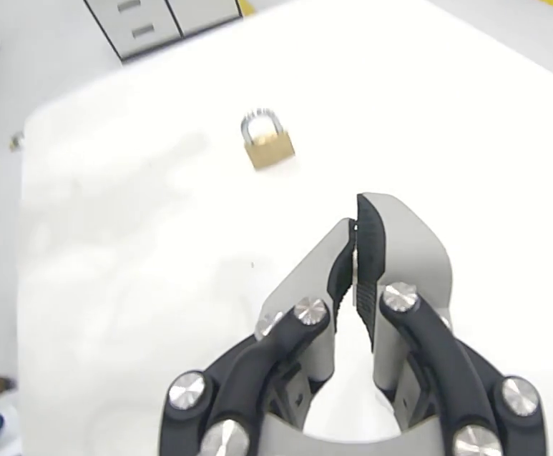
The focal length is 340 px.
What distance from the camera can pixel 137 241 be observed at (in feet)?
1.168

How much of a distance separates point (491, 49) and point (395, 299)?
42.9cm

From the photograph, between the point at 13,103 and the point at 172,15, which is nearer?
the point at 172,15

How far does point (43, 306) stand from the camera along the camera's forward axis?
0.349 m

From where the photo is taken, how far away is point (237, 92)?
44.4 cm

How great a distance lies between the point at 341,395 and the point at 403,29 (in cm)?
45.0

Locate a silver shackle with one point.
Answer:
(262, 121)

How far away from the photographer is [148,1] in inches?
74.08

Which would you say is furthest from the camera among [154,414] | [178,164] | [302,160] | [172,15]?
[172,15]

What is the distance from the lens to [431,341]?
72mm

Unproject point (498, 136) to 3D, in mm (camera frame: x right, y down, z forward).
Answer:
(214, -89, 290)

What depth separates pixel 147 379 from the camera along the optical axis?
276 millimetres

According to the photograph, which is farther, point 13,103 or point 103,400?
point 13,103

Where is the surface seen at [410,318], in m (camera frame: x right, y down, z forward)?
(0.032, 0.021, 0.076)

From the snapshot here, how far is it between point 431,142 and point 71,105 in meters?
0.534

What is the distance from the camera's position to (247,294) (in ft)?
0.939

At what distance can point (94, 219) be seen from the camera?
39.2 centimetres

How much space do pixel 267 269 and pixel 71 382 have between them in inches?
7.18
